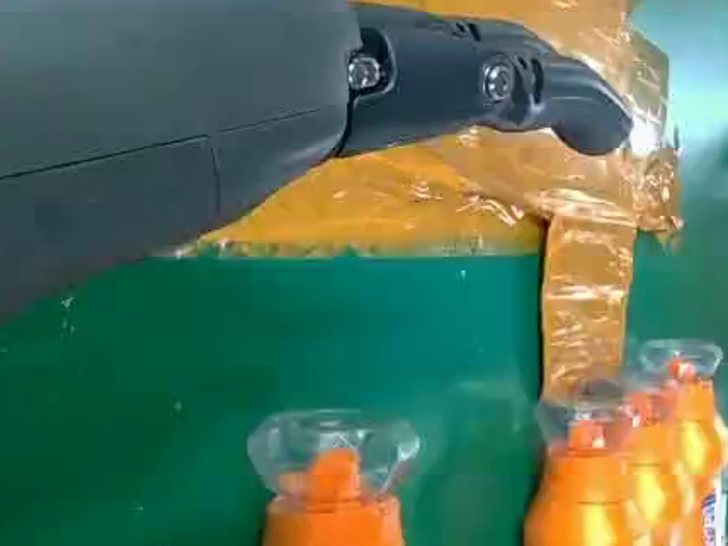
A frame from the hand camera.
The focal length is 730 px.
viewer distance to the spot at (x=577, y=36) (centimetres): 48.6
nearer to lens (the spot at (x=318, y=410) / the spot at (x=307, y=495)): spot at (x=307, y=495)
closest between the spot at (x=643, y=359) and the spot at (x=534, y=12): spot at (x=534, y=12)
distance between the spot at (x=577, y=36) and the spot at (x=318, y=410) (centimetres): 31.6
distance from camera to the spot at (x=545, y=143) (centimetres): 45.3
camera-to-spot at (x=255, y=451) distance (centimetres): 29.4
